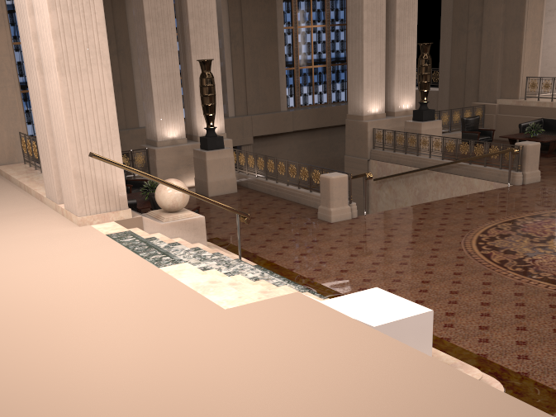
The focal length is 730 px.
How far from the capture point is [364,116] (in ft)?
64.9

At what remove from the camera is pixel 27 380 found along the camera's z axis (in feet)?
16.7

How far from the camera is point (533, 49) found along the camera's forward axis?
21481mm

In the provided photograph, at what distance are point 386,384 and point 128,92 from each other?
1992 cm

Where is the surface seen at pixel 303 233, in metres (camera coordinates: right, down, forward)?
(0.44, 0.43, 12.63)

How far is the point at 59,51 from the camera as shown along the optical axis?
30.5ft

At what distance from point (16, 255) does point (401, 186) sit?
12023mm

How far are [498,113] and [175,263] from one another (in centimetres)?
1628

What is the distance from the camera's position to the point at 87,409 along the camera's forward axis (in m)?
4.61

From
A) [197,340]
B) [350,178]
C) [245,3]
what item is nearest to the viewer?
[197,340]

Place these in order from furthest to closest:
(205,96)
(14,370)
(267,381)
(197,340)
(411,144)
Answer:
(411,144) > (205,96) > (197,340) > (14,370) > (267,381)

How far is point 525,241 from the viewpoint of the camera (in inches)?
453

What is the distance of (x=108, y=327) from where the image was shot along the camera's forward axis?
6.06 m

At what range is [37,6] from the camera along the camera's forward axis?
9522 mm

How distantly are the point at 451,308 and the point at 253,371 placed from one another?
4357 mm

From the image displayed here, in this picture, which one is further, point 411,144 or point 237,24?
point 237,24

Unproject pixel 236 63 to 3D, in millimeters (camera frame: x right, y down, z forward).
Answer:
(-1379, -4719, 25133)

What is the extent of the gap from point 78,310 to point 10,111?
30.1 ft

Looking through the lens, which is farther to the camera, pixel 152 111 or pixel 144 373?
pixel 152 111

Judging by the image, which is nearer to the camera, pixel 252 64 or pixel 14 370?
pixel 14 370

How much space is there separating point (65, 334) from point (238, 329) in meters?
1.46

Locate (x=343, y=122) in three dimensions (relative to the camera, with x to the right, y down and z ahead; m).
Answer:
(2.35, -3.04, 27.36)

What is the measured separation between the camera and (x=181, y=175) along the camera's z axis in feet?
56.0
